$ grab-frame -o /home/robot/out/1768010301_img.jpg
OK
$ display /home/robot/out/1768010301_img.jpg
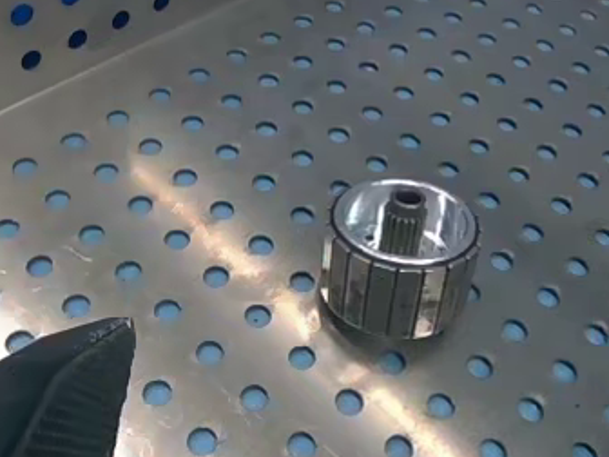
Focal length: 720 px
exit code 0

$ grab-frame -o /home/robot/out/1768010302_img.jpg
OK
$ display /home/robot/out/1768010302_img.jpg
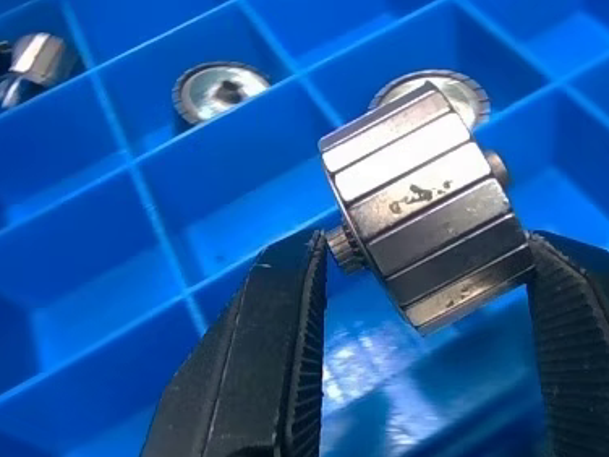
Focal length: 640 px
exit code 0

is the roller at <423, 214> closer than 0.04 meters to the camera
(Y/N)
N
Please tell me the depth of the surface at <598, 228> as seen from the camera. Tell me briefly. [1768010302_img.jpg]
That's 0.174 meters.
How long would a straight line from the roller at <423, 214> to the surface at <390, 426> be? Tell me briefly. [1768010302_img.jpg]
I get 0.041 meters.
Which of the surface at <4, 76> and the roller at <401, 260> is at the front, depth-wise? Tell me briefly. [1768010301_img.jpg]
Looks like the roller at <401, 260>.
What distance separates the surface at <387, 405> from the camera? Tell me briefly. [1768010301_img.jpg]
It's about 0.179 meters away.
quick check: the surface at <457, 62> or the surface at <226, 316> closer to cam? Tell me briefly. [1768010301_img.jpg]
It looks like the surface at <226, 316> is nearer.
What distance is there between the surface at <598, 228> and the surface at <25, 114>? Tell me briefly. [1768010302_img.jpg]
Estimated: 0.175 meters.
